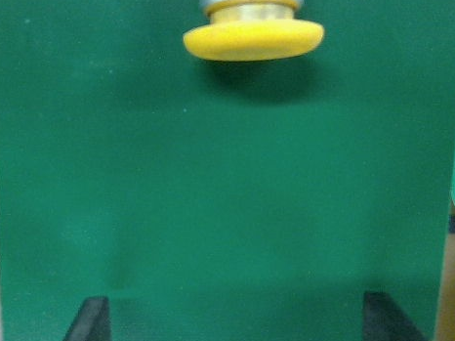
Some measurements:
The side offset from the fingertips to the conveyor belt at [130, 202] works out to 3.5cm left.
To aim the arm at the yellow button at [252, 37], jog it 0.1cm right and 9.0cm up.
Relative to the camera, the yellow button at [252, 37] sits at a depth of 11.6cm.
